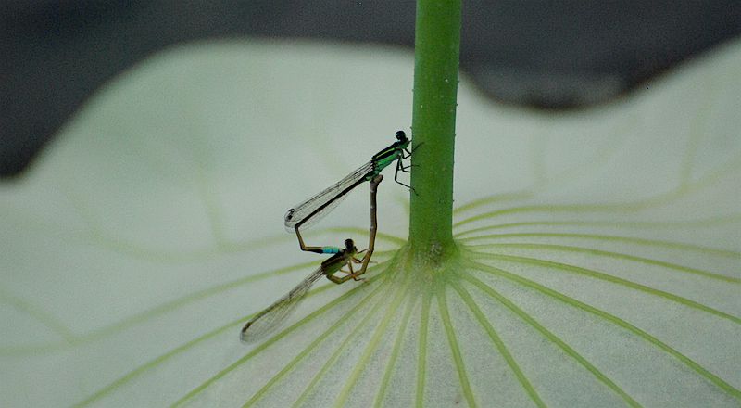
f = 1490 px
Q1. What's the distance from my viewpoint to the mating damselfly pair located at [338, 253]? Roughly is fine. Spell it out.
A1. one hundred ninety-three millimetres

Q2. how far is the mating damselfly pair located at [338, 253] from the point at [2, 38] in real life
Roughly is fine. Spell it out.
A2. one hundred fifteen millimetres

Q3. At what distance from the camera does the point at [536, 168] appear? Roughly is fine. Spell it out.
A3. two hundred thirty-three millimetres

